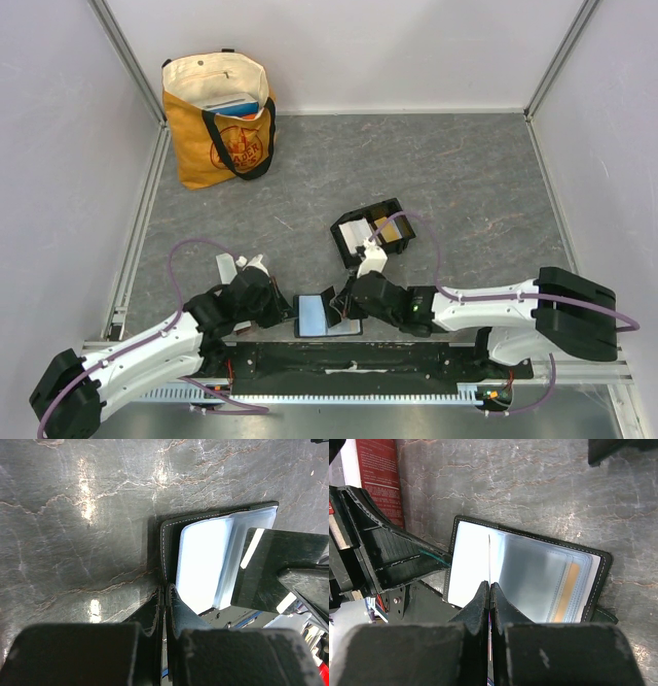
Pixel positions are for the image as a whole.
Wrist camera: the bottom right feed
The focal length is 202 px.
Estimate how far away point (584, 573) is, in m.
0.159
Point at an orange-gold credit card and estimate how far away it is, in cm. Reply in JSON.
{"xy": [568, 594], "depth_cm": 16.9}
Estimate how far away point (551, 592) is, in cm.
17.7
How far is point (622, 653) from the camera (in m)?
0.031
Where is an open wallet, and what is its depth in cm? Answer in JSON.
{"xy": [602, 567], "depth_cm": 15.1}
